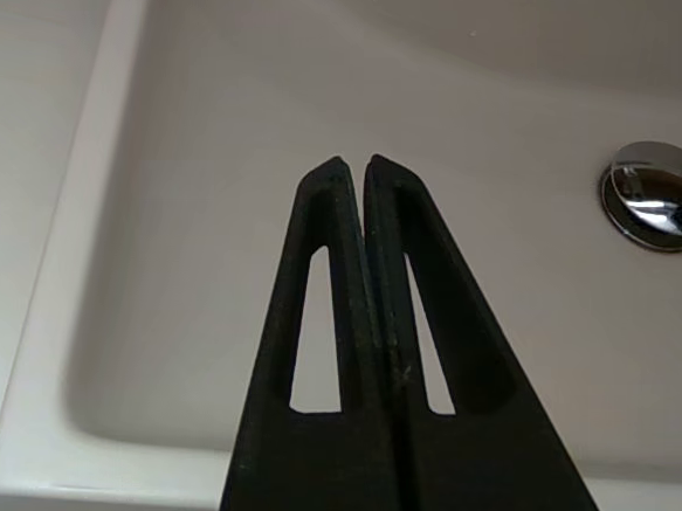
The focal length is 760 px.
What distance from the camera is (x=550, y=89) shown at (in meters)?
0.483

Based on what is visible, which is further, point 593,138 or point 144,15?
point 593,138

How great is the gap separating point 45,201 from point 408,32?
243 millimetres

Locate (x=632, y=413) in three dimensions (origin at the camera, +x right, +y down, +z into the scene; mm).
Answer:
(142, 77, 387)

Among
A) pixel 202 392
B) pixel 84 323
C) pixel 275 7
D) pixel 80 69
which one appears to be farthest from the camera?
pixel 275 7

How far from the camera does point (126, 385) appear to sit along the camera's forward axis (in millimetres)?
294

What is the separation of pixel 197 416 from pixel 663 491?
170 millimetres

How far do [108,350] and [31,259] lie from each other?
6.5 cm

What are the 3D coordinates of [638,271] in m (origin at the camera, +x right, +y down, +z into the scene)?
(0.165, 0.009, 0.435)

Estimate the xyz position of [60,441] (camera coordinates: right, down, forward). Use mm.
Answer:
(-87, 57, 230)

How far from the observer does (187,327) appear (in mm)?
318

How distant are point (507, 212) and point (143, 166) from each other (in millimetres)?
216

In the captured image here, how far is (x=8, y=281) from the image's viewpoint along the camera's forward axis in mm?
312

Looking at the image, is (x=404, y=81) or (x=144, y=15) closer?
(x=144, y=15)

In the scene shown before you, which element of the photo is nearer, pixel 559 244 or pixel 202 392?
pixel 202 392

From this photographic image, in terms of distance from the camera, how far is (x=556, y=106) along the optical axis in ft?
1.575

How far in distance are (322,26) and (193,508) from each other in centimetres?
30.2

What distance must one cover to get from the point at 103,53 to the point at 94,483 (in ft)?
0.569

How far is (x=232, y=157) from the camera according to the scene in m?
0.366

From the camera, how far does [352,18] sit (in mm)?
448

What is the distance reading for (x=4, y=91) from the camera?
0.355m

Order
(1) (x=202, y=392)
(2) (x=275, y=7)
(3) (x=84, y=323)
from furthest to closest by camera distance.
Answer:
(2) (x=275, y=7) → (1) (x=202, y=392) → (3) (x=84, y=323)

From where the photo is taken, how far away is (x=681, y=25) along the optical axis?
0.459 m
